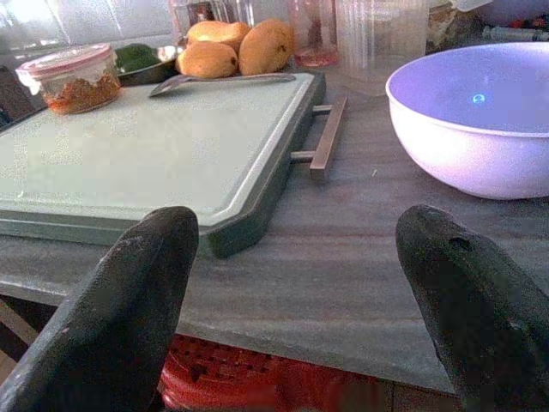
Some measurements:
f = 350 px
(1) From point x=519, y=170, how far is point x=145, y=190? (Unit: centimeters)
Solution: Roughly 22.5 centimeters in a straight line.
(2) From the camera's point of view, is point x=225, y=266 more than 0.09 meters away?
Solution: Yes
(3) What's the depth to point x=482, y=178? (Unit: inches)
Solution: Depth: 7.0 inches.
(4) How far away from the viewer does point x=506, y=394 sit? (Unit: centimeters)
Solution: About 6.1 centimeters.
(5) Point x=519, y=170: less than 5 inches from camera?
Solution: No
